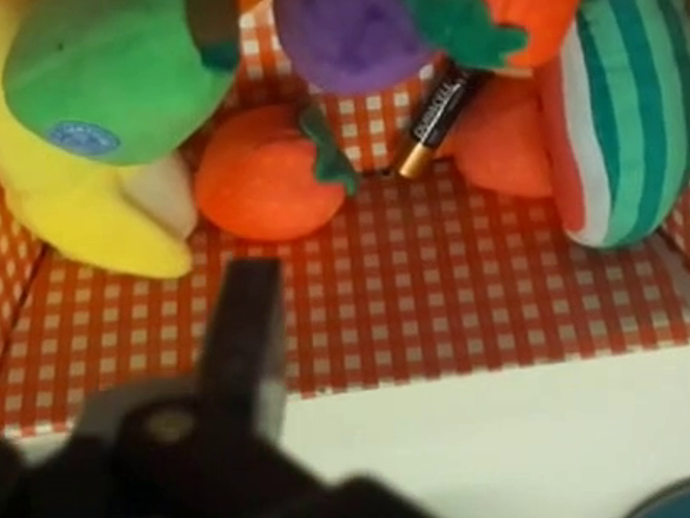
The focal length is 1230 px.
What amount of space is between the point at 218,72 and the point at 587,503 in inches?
14.55

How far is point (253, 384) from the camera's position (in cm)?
12.9

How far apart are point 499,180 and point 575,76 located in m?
0.082

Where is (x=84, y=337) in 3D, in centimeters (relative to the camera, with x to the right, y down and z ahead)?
(-8.6, 2.5, 41.5)

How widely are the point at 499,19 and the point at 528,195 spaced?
12.8 centimetres

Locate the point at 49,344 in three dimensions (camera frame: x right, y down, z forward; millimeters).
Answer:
(-98, 28, 415)

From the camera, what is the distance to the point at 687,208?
0.392 meters

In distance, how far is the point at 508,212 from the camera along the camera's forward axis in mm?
436

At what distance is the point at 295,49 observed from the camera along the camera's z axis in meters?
0.378

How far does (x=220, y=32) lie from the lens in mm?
338

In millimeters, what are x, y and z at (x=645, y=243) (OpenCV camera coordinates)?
(102, -5, 416)

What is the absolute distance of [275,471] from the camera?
11.0cm

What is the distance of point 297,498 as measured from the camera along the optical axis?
0.101m

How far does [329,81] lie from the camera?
38.0 cm

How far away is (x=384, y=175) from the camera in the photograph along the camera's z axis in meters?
0.456

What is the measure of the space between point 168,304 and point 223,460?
31.7 centimetres

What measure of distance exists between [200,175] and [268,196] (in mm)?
28

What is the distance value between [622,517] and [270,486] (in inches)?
21.99
